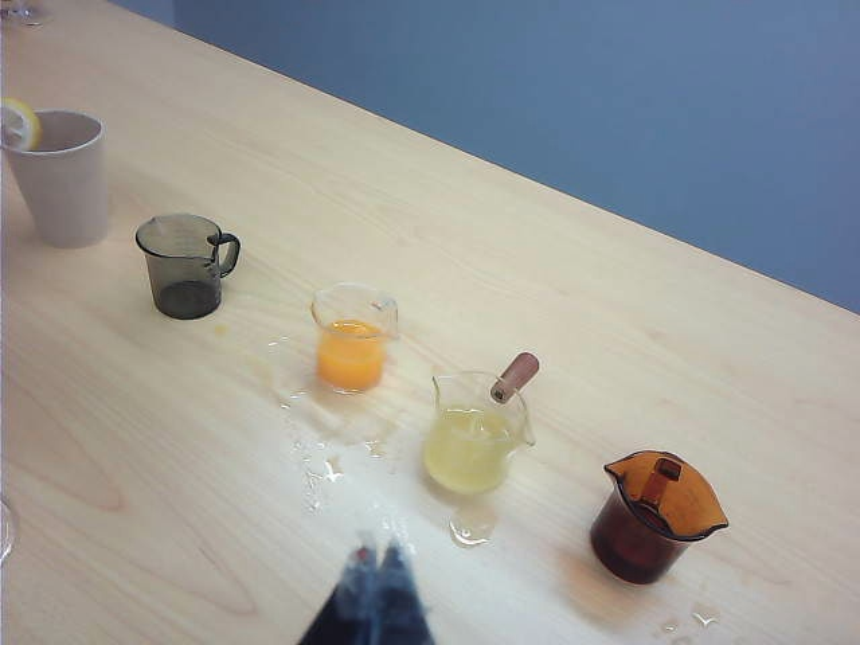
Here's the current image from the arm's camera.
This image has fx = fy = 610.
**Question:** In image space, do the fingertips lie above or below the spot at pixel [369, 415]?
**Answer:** below

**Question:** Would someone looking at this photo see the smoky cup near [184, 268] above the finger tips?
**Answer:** yes

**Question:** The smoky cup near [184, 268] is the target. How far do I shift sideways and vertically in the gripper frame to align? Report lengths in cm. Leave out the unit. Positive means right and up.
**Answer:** [-18.3, -12.0]

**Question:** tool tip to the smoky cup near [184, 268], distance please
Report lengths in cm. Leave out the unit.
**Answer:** 40.1

